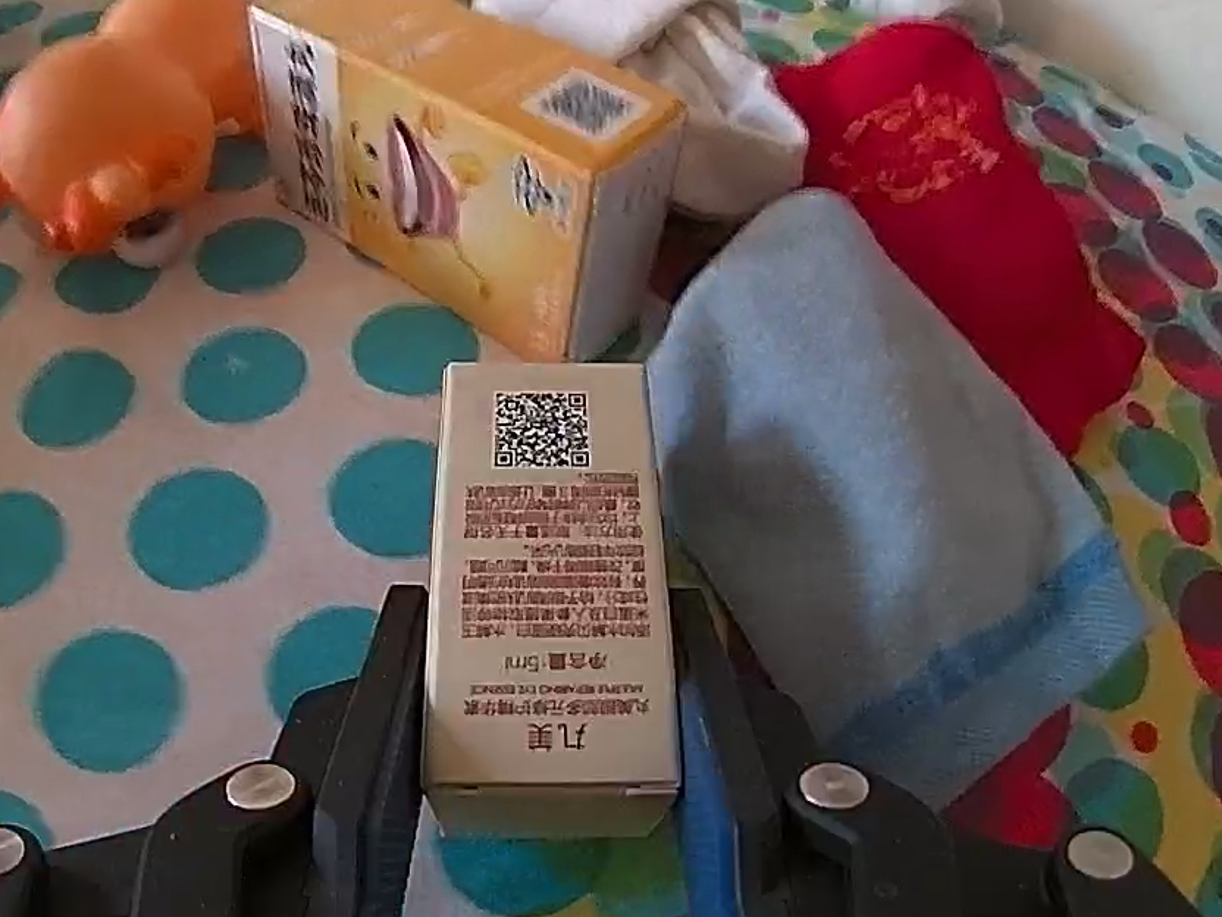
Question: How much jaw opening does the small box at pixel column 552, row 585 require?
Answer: about 2.9 centimeters

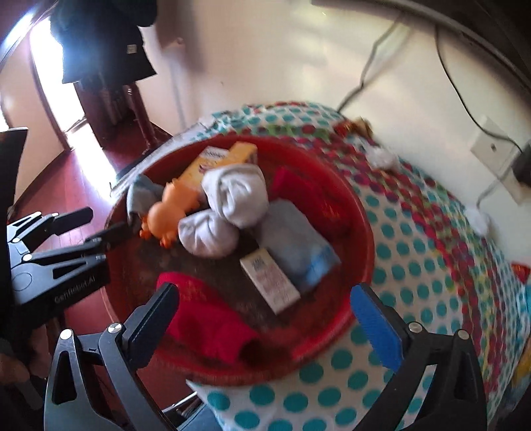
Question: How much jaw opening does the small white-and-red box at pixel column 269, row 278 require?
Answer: about 2.9 centimeters

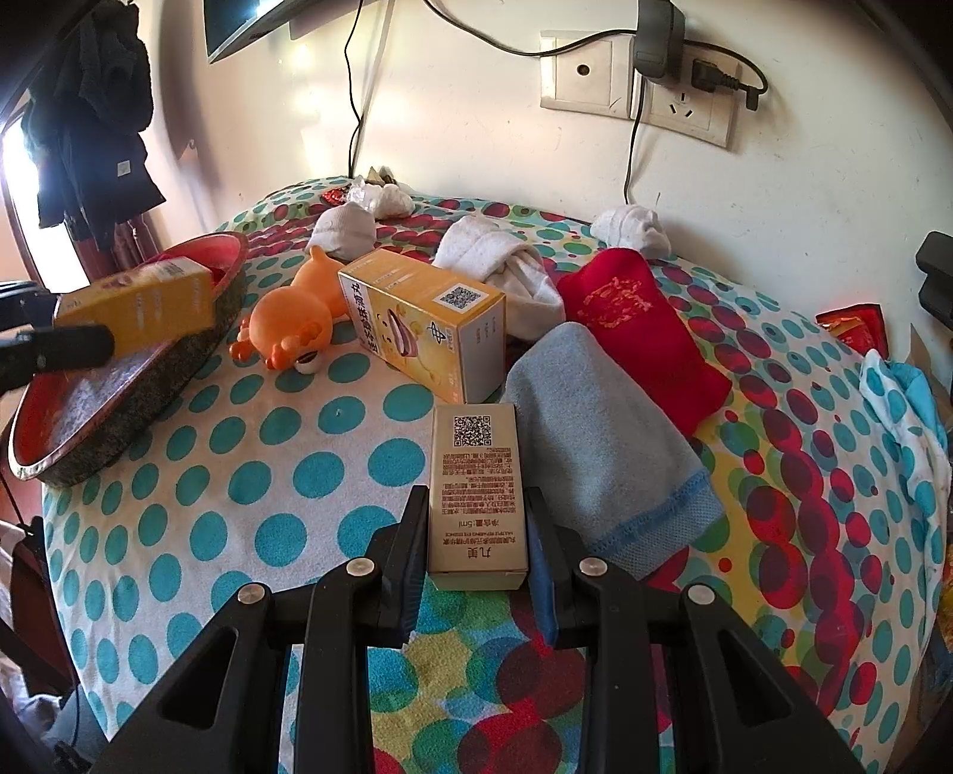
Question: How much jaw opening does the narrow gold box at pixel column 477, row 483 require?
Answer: about 2.8 centimeters

